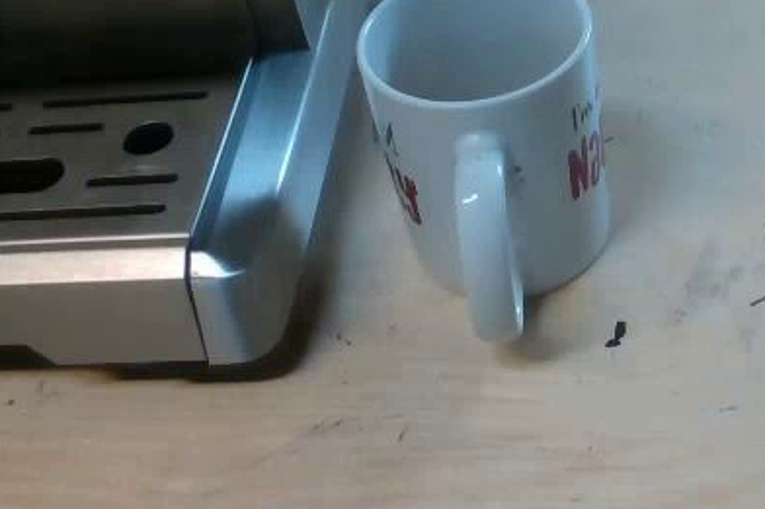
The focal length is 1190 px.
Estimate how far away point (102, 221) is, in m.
0.420
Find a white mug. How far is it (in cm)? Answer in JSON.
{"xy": [484, 127], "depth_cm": 39.0}
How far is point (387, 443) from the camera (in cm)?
41.8
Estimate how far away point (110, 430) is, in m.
0.434
